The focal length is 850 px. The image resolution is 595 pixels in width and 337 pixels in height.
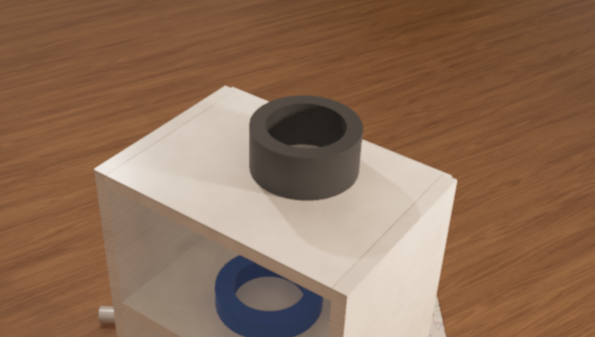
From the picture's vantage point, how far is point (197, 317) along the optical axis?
885 mm

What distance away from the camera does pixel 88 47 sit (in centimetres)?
207.0

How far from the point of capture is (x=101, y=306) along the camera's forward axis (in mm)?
1337

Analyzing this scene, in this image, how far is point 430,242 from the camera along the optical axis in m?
0.815

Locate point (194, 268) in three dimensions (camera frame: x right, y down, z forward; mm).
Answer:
(-113, 111, 944)

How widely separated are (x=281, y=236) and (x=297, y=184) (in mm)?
55

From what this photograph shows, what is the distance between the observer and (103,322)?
1332 mm

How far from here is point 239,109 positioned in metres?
0.902

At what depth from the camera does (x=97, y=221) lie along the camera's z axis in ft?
5.070

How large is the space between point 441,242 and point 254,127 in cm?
22.2

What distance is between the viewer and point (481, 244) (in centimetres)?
152.5

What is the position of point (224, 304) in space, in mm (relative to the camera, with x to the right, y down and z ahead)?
(-74, 138, 868)

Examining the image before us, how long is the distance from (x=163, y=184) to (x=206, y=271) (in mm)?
180

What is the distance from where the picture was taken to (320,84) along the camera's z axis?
196.6 centimetres

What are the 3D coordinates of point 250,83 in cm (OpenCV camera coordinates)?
(-10.8, -19.4, 195.8)
